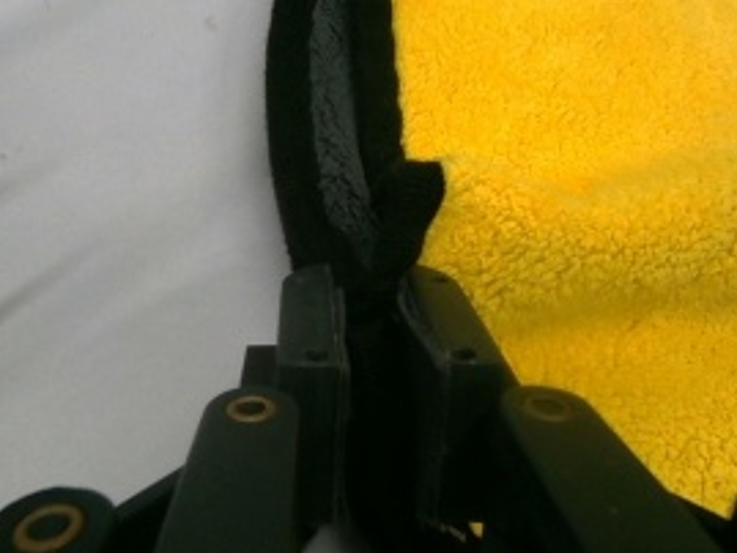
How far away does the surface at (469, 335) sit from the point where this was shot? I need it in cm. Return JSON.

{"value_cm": 7.8}

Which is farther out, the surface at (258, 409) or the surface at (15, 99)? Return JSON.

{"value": "surface at (15, 99)"}

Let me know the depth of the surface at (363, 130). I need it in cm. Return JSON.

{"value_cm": 10.2}

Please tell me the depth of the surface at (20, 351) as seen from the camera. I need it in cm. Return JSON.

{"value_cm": 10.4}

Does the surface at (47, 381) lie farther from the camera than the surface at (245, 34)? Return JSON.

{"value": false}

